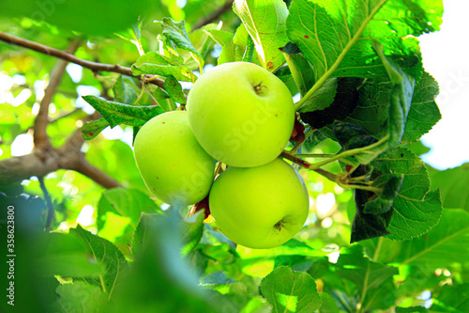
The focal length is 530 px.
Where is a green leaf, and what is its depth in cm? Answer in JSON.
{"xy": [395, 106], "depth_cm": 30.1}
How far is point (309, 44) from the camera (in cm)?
35.5
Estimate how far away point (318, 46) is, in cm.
35.3
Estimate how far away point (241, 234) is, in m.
0.36
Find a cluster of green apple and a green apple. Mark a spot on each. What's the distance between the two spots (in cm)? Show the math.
Cluster of green apple: pixel (235, 141), depth ≈ 33.0 cm
Green apple: pixel (241, 114), depth ≈ 32.4 cm
Difference in the image plane ≈ 1.7 cm
Depth difference = 33.0 - 32.4 = 0.6 cm
Straight-line distance = √(difference in the image plane² + depth difference²) = √(1.7² + 0.6²) = 1.8 cm
